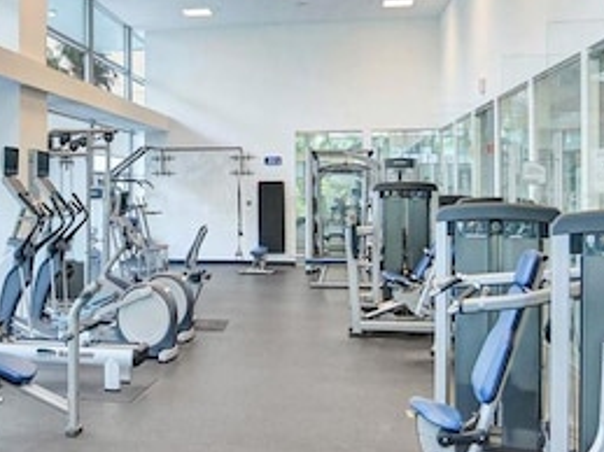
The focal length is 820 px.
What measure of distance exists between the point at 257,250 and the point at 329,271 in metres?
1.25

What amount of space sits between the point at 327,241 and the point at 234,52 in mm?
3831

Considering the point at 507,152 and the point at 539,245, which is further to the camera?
the point at 507,152

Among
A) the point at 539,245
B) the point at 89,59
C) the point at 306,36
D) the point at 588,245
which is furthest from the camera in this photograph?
the point at 306,36

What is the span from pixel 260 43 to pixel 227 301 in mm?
6305

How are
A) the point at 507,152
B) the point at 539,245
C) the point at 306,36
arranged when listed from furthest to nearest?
the point at 306,36, the point at 507,152, the point at 539,245

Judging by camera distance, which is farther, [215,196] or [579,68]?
[215,196]

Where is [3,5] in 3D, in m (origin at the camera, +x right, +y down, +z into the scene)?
(-3.04, -2.26, 7.97)

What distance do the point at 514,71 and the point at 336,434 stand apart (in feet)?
15.9

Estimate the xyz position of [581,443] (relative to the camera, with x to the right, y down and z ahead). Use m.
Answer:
(1.11, 0.89, 3.72)

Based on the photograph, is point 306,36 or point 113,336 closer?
point 113,336

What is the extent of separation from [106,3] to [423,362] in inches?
322

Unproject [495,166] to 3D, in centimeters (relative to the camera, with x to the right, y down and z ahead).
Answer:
(195, -64, 922)

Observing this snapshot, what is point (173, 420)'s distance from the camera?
5053 millimetres

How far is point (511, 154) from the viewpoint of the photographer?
8.43m

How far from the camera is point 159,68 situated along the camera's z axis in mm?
15182

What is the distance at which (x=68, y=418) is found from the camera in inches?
187

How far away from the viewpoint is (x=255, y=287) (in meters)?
12.0

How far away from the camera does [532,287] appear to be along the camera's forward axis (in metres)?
4.18

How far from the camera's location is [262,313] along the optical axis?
31.4ft

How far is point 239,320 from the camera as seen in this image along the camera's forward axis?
355 inches

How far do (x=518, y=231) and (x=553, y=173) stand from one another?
1.86 metres

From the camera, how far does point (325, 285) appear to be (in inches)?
481
